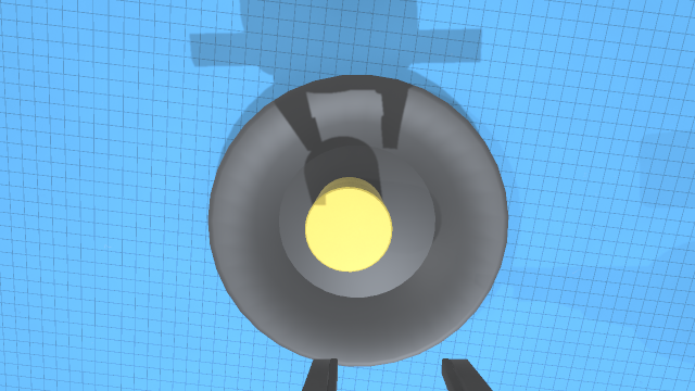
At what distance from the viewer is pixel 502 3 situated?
0.606ft

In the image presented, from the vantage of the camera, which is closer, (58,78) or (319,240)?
(319,240)

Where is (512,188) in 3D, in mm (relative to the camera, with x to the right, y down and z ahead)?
(98, -4, 201)

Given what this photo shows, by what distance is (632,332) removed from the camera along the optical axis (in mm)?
215

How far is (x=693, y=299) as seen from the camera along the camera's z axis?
210mm

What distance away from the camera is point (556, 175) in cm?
19.9

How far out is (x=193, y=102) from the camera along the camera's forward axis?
19.5cm

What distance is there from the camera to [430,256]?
0.203 m

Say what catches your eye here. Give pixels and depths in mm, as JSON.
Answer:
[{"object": "cylinder", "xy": [349, 225], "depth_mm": 156}, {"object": "plate", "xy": [419, 194], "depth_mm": 198}]

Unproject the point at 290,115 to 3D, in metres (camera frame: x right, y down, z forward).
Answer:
(-0.030, -0.043, 0.180)

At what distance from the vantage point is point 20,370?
0.225 meters

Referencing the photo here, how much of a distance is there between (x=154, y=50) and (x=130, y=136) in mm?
51

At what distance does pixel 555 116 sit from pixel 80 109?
27.5 centimetres

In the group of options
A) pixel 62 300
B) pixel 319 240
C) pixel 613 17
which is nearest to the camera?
pixel 319 240

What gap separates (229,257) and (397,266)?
9.9 cm

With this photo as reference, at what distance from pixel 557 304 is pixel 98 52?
0.313 meters

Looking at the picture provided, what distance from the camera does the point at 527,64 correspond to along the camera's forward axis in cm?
18.9

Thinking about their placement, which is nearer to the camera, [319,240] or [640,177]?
[319,240]
